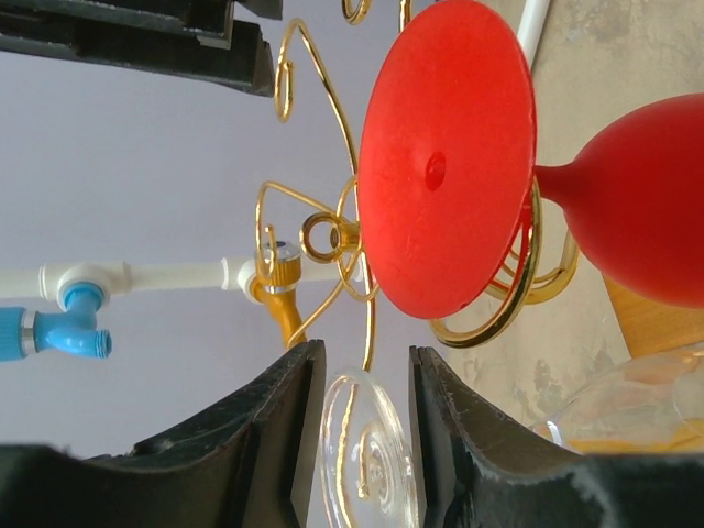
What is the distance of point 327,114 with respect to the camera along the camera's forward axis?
25.24 inches

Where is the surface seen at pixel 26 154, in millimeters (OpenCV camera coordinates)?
(-331, -112, 509)

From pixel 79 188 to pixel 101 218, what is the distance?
0.04 meters

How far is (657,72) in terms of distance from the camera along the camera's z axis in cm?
39.2

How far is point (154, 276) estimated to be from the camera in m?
0.46

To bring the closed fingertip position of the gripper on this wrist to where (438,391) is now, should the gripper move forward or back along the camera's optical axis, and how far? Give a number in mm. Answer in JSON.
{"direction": "back", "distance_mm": 53}

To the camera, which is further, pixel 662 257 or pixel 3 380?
pixel 3 380

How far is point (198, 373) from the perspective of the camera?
1.853 ft

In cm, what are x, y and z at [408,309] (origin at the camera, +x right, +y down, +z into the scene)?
(1.5, 1.2, 12.1)

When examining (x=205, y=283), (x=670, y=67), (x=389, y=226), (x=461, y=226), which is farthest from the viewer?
(x=205, y=283)

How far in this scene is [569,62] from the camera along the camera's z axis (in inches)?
18.85

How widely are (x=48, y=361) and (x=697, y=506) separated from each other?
592mm

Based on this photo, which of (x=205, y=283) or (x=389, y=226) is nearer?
(x=389, y=226)

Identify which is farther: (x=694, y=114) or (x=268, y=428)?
(x=694, y=114)

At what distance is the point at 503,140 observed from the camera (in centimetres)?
9.0

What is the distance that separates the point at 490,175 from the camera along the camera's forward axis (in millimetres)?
95

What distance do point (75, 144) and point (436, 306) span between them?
0.54 meters

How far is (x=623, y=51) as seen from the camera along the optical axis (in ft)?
1.38

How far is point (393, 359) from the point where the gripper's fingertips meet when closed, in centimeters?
52.5

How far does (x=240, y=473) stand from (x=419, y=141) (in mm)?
89

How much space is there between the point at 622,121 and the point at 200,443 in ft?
0.52

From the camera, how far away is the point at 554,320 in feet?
1.64

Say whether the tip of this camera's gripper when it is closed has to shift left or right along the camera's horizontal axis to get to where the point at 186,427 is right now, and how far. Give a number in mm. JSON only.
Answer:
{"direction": "left", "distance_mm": 32}

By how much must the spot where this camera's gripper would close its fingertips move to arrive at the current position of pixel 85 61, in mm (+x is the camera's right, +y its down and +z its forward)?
(-86, -88, 3)

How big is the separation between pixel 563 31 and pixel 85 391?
63.7 centimetres

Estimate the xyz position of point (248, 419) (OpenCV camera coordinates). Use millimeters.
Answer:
(-17, 26, 82)

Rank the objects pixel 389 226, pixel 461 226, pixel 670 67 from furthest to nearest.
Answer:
pixel 670 67 → pixel 389 226 → pixel 461 226
